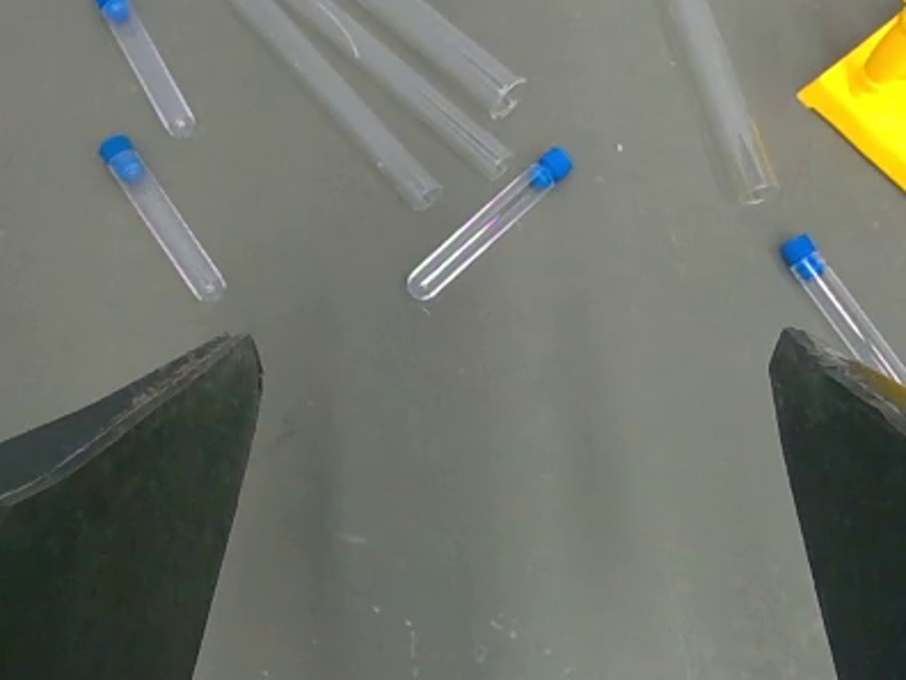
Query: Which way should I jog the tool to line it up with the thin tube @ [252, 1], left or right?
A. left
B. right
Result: A
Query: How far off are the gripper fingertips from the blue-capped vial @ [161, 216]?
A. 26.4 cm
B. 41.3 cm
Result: A
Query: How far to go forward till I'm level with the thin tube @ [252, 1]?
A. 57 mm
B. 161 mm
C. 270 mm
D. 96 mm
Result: C
